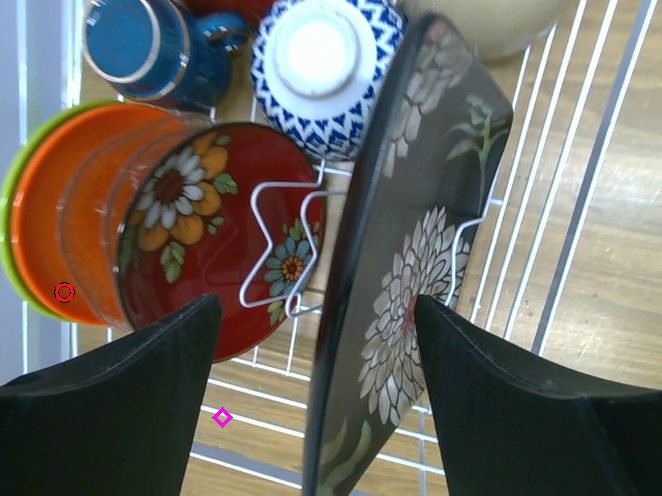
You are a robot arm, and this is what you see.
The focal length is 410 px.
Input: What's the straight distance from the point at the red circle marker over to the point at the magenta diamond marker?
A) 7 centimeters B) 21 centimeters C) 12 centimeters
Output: B
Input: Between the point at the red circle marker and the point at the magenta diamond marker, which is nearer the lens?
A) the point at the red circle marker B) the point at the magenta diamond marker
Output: A
